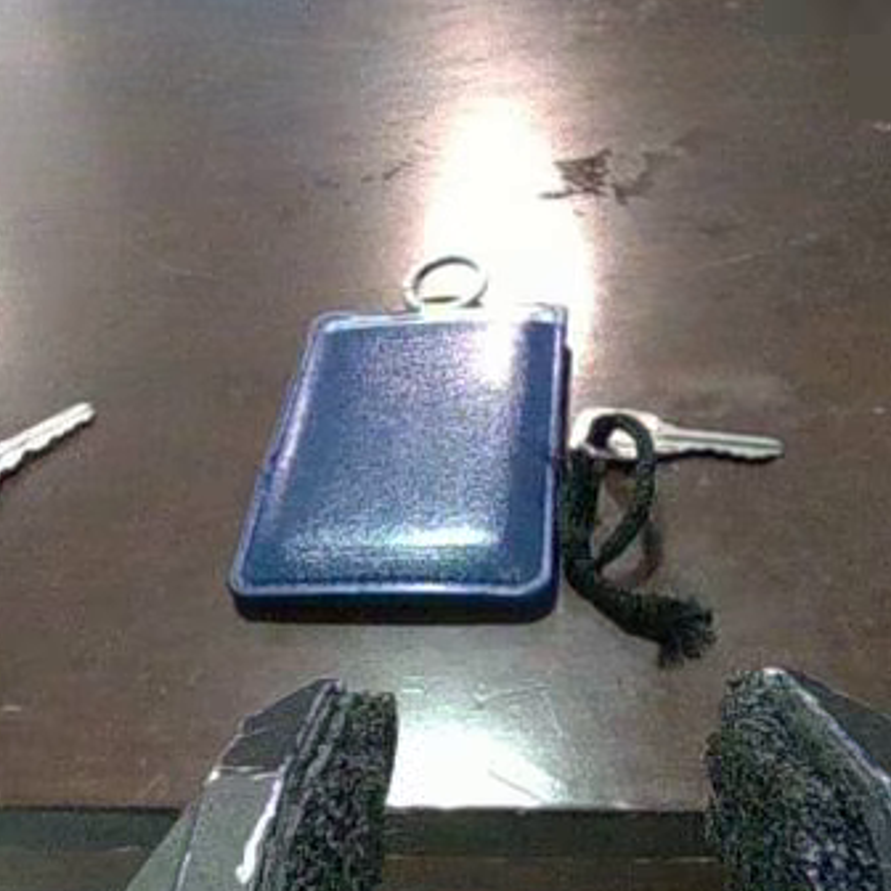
How wide does the hand have to open to take the blue card case?
(A) 0.121 meters
(B) 0.378 meters
(C) 0.068 meters
(D) 0.214 meters

(C)

From the camera, how far is the blue card case?
(A) 0.243 meters
(B) 0.437 meters

(A)

What's the distance from my viewpoint to the silver key near (674,441)?
(A) 0.256 meters
(B) 0.522 meters

(A)

